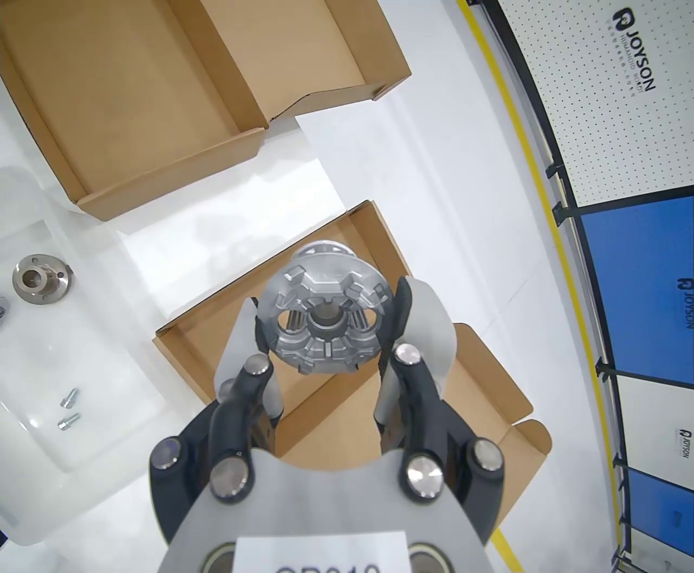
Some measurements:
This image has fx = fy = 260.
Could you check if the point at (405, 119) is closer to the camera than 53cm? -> no
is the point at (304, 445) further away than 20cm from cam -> yes
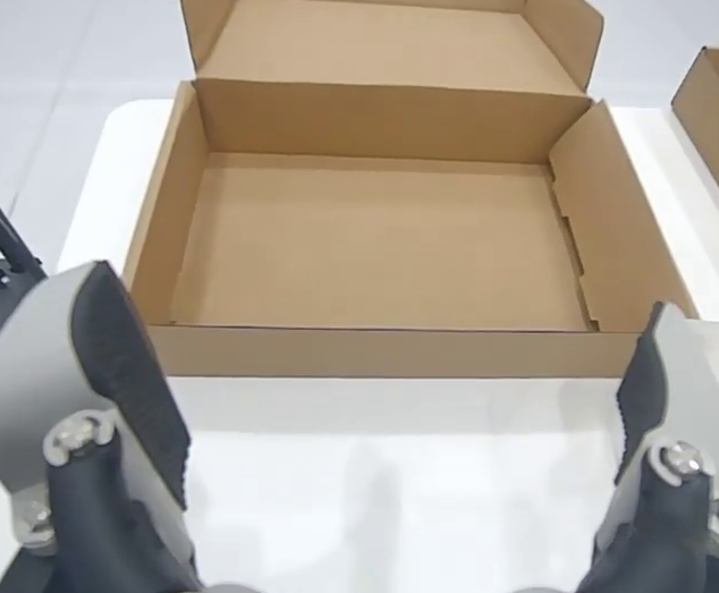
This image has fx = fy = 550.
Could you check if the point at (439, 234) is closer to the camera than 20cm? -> no
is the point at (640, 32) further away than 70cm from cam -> yes
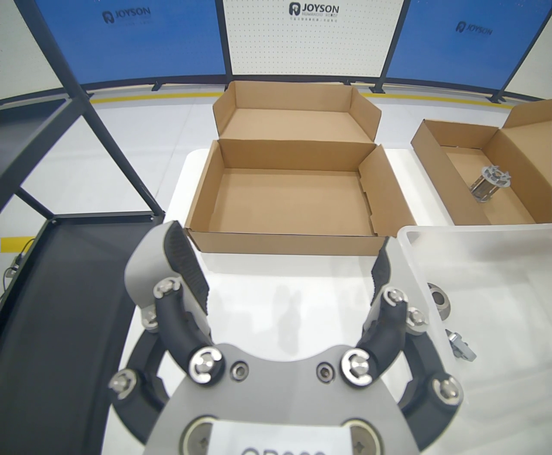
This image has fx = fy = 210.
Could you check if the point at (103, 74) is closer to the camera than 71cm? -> no
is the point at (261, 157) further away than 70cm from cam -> no
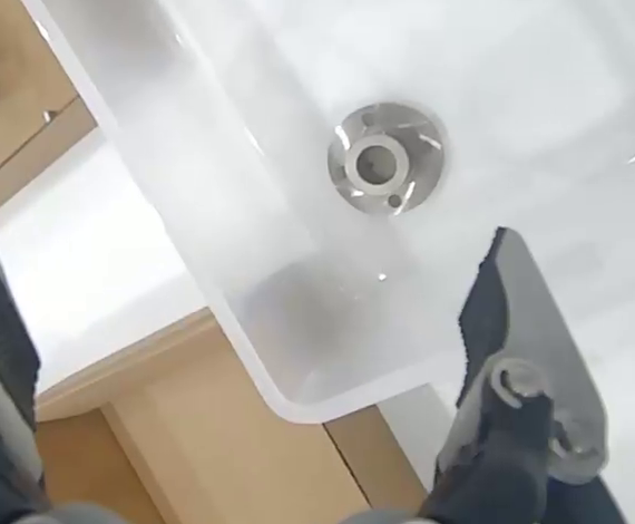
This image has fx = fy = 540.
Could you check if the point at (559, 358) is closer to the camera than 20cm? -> yes
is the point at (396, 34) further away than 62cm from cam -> no
